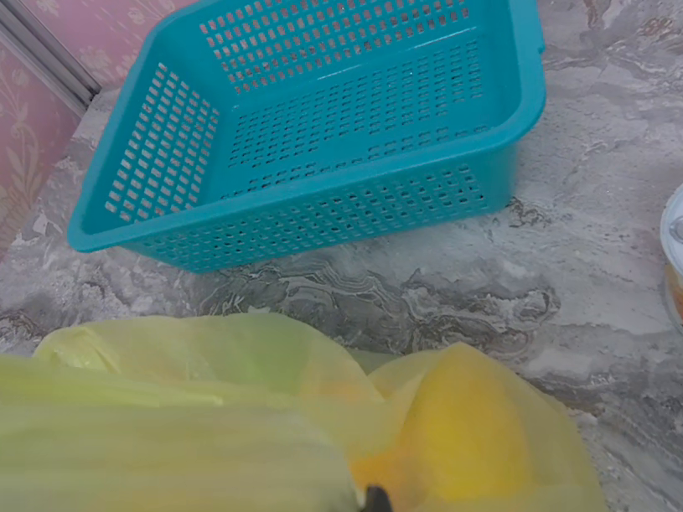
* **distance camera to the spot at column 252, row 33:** 0.53m
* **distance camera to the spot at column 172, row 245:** 0.43m
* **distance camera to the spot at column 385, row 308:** 0.40m
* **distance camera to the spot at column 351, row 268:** 0.43m
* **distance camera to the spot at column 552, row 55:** 0.44m
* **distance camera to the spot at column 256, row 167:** 0.53m
